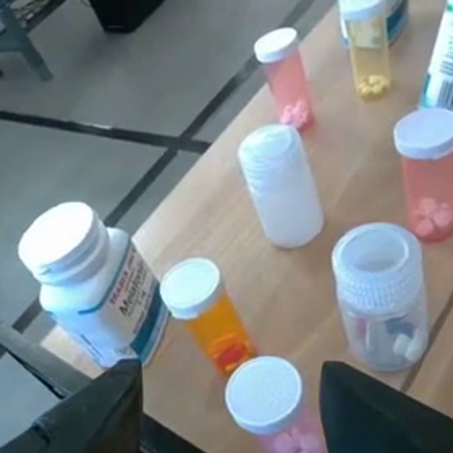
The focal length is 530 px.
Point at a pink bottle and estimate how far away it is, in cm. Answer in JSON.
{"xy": [427, 128], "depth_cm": 22.7}
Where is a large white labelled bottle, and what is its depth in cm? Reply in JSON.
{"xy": [101, 301], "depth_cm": 24.2}
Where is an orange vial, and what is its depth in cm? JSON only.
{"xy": [194, 296], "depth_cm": 21.3}
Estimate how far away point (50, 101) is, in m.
3.07
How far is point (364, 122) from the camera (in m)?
0.34
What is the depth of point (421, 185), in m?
0.24
